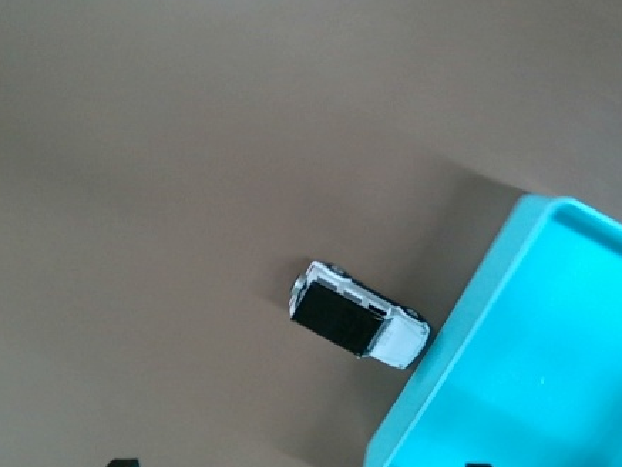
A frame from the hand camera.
Say the depth of the bin at pixel (597, 400).
A) 2956 mm B) 1556 mm C) 431 mm D) 819 mm
=> C) 431 mm
Distance between the surface at (234, 171) and the bin at pixel (597, 400) please
A) 734 mm B) 346 mm C) 1554 mm D) 164 mm
=> B) 346 mm
distance the surface at (360, 163) and the surface at (229, 278)
A) 138 mm B) 306 mm C) 206 mm D) 93 mm
=> A) 138 mm
